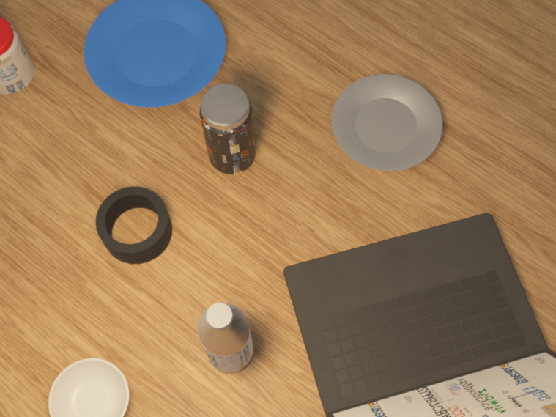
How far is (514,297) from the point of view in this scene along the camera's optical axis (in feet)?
3.490

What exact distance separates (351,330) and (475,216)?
0.254 m

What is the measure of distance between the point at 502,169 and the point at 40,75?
750 mm

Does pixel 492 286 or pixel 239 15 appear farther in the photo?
pixel 239 15

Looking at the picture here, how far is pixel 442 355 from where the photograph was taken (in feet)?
3.388

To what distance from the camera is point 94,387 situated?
40.58 inches

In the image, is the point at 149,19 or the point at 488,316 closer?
the point at 488,316

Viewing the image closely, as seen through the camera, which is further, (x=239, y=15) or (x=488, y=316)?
(x=239, y=15)

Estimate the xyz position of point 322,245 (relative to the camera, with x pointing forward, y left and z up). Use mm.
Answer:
(1111, -66, -55)

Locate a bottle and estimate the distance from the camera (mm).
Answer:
[226, 338], 902 mm

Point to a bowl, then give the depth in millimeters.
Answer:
(89, 396), 1026 millimeters

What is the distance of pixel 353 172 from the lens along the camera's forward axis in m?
1.158

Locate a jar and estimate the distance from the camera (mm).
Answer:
(228, 128), 1030 mm

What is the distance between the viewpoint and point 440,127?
3.839 ft

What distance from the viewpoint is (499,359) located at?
1029 millimetres

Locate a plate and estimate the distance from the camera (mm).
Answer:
(387, 122), 1187 mm

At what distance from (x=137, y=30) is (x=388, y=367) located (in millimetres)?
682

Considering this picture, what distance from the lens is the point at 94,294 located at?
1.087 meters

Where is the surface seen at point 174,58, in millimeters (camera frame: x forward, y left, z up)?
(1240, 169, 245)

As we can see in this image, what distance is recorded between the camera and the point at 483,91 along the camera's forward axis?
121.1 centimetres

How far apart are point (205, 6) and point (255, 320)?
535 mm
